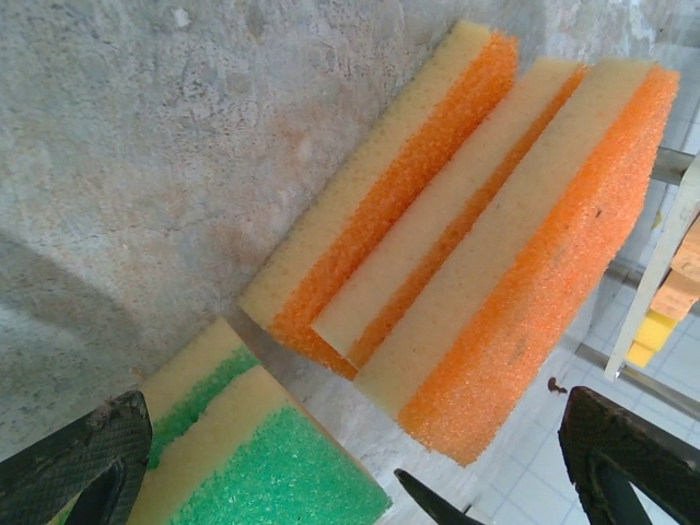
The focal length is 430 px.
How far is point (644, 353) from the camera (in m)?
0.593
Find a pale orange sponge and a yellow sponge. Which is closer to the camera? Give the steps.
Pale orange sponge: at (467, 76), depth: about 12.8 cm
Yellow sponge: at (657, 327), depth: about 51.7 cm
Comparison: 12.8 < 51.7
Answer: pale orange sponge
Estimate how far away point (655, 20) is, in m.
0.269
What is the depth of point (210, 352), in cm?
11.5
